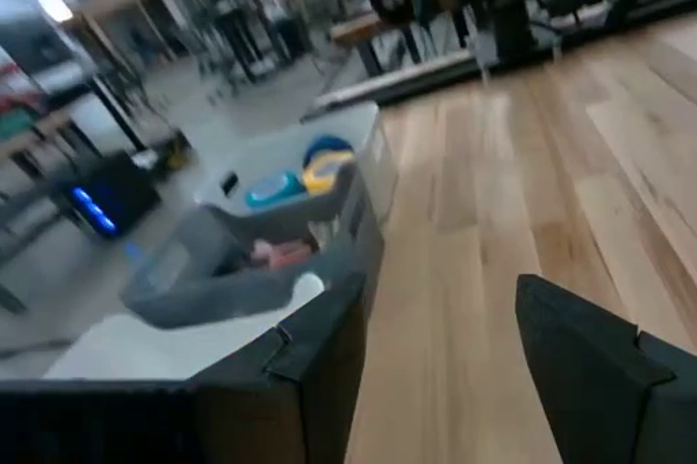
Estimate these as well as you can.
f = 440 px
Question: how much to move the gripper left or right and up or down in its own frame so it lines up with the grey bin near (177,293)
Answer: Left: 18.0 cm, down: 10.0 cm.

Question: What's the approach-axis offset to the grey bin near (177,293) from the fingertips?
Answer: Around 18.3 cm.

